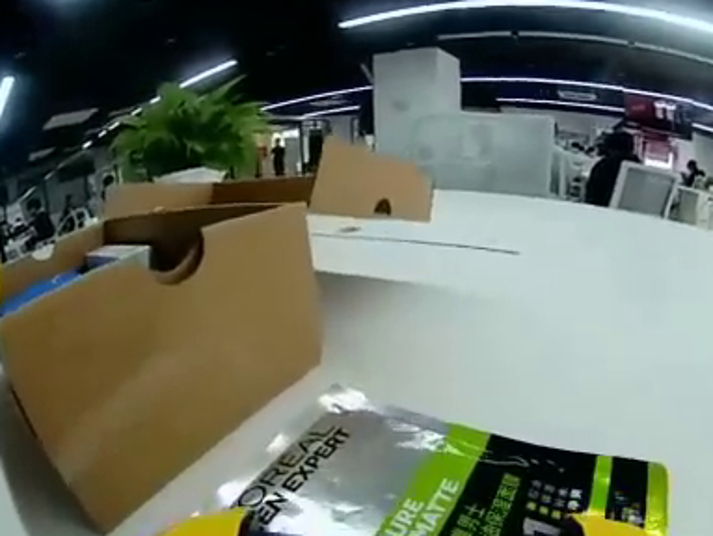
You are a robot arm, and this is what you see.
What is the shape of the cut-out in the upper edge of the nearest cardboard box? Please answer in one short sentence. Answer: The cut-out is roughly semicircular.
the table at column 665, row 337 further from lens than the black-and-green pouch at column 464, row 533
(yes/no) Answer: yes
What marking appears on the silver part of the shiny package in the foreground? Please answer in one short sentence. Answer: The silver part is marked with dark printed lettering.
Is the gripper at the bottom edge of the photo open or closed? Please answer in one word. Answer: Open
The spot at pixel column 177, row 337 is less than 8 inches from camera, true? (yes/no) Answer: yes
